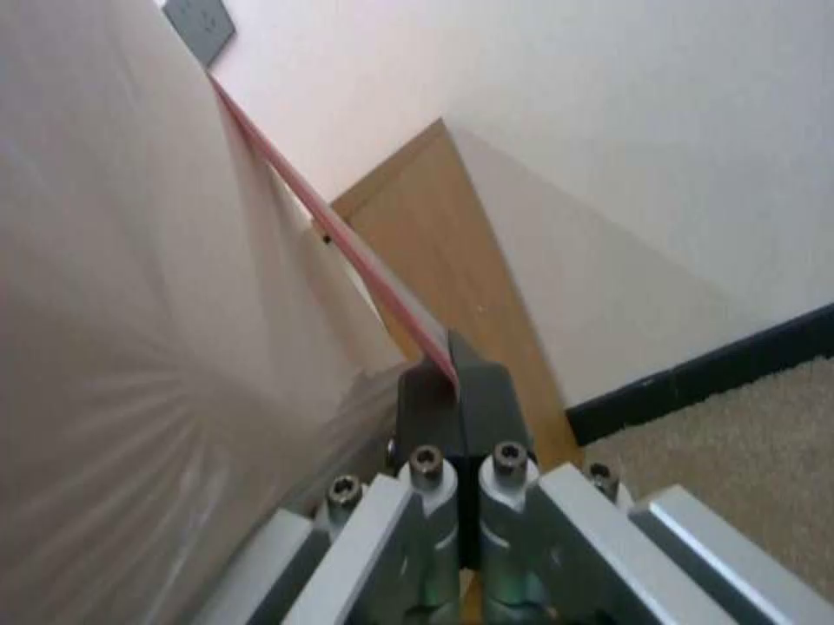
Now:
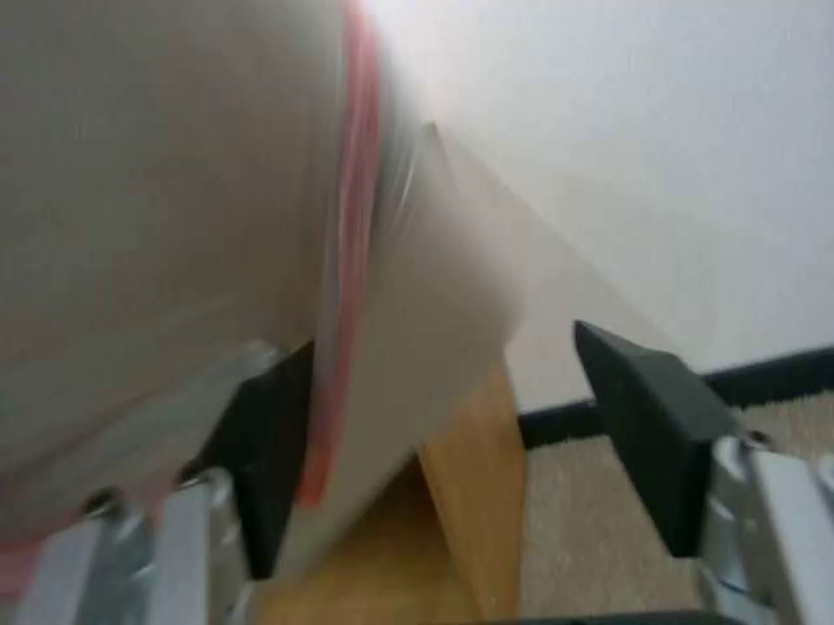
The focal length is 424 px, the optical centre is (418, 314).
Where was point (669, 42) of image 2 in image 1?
out of view
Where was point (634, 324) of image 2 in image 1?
[689, 283]
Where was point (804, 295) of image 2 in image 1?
out of view
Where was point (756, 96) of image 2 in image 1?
out of view
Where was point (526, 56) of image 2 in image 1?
out of view
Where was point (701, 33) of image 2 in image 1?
out of view
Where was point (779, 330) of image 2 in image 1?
out of view
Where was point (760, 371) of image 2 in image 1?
out of view
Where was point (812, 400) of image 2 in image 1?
out of view
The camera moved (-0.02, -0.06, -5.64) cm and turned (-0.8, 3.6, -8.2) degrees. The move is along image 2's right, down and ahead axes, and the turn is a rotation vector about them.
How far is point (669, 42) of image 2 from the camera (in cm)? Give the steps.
Match in image 1: out of view, so can't triangulate
Estimated depth ≈ 50.9 cm
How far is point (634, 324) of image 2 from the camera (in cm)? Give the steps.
Match in image 1: (689, 283)
Lens distortion: small
Without the rotation = (689, 283) rotated by (0.8, -3.6, 8.2) degrees = (655, 314)
Shift in x = 655 - 634 = 21 px
Pixels from centre = 655 - 418 = 237 px
Depth = (focal length * move right - pixels from centre * move ahead) / shift = (424 * (-0.02) - 237 * (-5.64)) / 21 = (-8.48 - (-1336.68)) / 21 = 1328.2 / 21 = 63.2 cm
